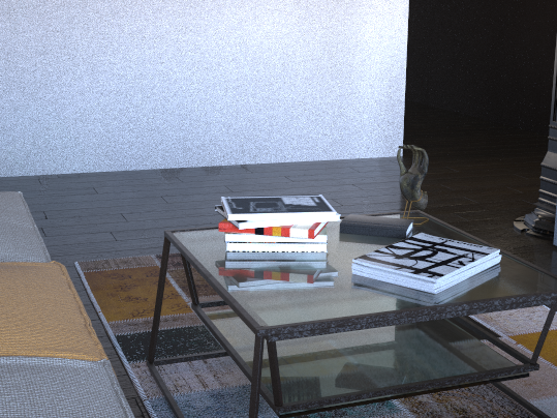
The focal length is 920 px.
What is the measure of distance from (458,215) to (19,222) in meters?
2.29

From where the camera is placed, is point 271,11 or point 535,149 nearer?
point 271,11

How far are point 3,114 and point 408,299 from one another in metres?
3.60

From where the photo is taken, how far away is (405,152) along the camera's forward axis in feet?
19.7

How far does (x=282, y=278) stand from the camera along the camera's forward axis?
80.2 inches

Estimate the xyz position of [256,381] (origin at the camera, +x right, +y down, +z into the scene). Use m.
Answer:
(-0.04, 0.32, 1.74)

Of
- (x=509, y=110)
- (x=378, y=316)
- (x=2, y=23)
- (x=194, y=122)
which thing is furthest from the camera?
(x=509, y=110)

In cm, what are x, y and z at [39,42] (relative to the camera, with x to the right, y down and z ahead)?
(-127, -89, 496)

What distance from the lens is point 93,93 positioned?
512cm

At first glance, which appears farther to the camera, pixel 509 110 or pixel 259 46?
pixel 509 110

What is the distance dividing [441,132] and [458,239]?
15.1 ft

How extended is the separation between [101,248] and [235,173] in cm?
163

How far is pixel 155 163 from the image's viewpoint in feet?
17.5

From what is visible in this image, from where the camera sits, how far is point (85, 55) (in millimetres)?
5055

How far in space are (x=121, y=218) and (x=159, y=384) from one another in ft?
6.21

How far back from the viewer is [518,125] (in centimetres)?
719

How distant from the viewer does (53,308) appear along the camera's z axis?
1.93 meters

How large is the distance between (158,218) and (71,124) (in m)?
1.20

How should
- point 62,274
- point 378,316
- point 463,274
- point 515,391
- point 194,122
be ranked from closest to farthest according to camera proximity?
point 378,316 → point 463,274 → point 62,274 → point 515,391 → point 194,122

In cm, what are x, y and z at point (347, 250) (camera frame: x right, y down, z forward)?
(17, 10, 226)

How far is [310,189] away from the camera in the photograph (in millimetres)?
4844

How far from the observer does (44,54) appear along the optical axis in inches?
196

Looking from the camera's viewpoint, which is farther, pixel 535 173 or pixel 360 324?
pixel 535 173
